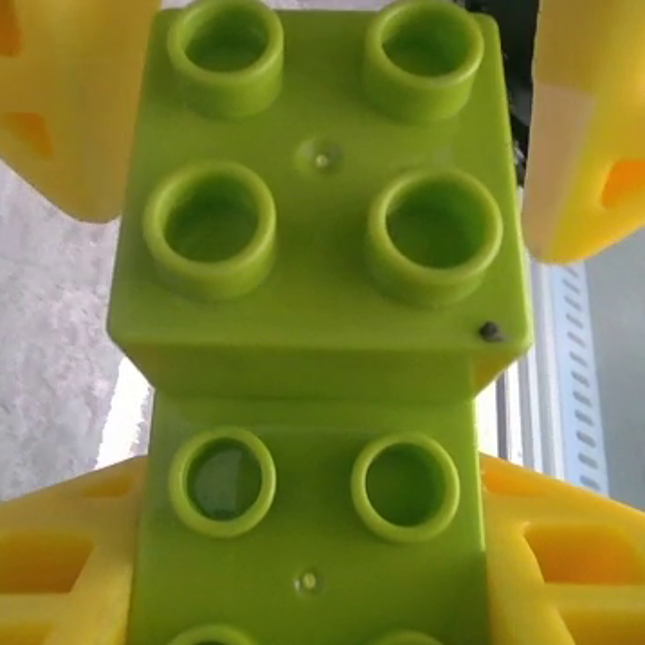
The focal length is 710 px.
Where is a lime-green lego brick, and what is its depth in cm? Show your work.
Pixel: (307, 586)
Edges: (141, 527), (481, 527)
Apparent size = 481 - 141 = 340 px
Actual size ≈ 3.0 cm
Distance = focal length · actual size / apparent size = 710 · 3.0 / 340 = 6.3 cm
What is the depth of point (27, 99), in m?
0.075
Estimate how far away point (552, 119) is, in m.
0.075
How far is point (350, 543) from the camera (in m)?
0.061
